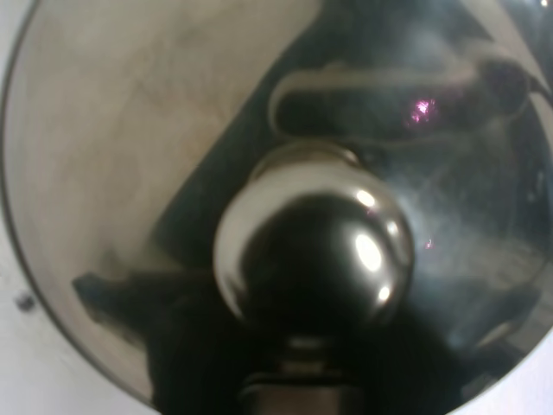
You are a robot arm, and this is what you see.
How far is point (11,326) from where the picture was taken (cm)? approx. 24.6 cm
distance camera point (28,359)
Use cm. approx. 25.1 cm
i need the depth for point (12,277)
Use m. approx. 0.239 m
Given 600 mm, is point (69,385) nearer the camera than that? yes
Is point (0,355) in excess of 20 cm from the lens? yes
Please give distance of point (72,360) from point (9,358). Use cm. approx. 3.1 cm
